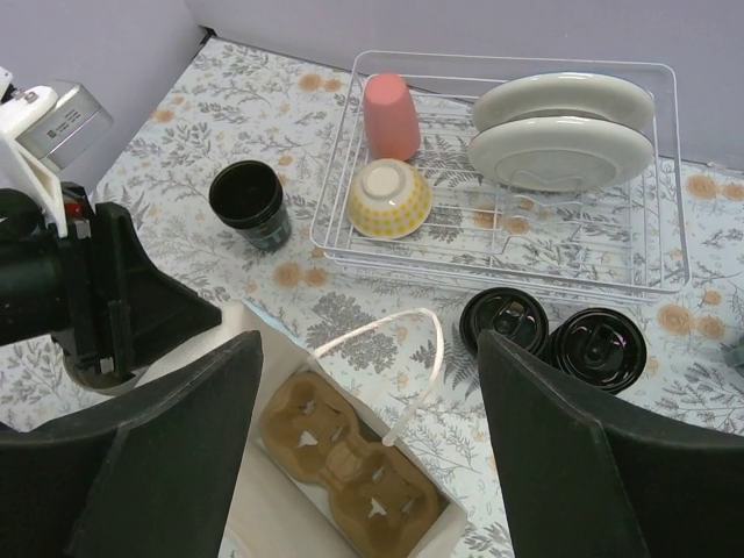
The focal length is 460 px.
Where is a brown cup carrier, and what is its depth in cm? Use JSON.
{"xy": [349, 467], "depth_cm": 47.8}
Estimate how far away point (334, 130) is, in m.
0.72
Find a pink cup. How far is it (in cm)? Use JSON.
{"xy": [390, 114], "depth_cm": 57.6}
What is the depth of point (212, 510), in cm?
10.5
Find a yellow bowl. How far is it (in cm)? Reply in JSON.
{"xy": [390, 195], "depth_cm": 58.1}
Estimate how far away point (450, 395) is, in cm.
54.7
